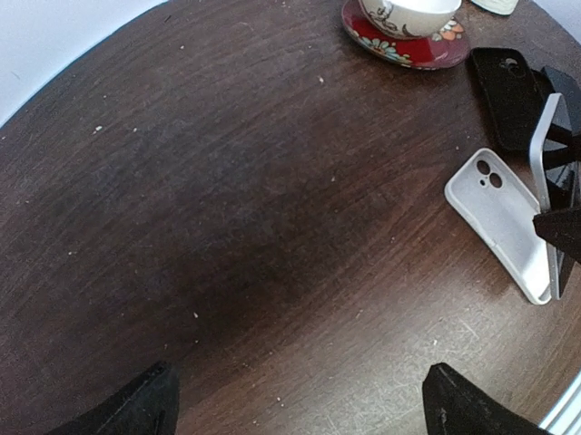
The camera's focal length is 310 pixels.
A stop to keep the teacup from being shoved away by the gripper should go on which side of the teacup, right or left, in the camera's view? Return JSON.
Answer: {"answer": "right"}
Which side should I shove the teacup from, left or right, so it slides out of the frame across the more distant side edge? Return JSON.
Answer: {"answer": "right"}
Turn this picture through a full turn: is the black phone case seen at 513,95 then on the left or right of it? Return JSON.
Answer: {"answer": "right"}
